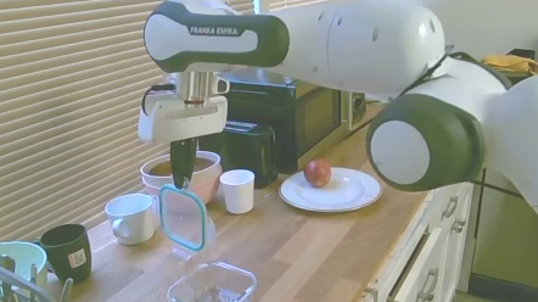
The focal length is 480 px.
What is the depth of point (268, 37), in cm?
57.6
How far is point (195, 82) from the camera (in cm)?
81.1
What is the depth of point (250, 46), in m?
0.59
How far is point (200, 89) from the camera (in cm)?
82.1
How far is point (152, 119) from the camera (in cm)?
78.6
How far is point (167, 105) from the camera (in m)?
0.80
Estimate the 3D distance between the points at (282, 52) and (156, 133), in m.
0.31
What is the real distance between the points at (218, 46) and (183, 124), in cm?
24.9
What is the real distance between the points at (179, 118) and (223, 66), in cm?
14.3
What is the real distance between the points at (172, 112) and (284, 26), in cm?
31.2
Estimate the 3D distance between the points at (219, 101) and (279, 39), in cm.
35.3
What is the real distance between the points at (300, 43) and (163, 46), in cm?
20.9
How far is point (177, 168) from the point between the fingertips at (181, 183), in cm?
3.4
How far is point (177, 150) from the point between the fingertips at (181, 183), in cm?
7.2
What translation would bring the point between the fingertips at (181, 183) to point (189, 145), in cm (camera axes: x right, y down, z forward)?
1.9, -6.9, -3.2
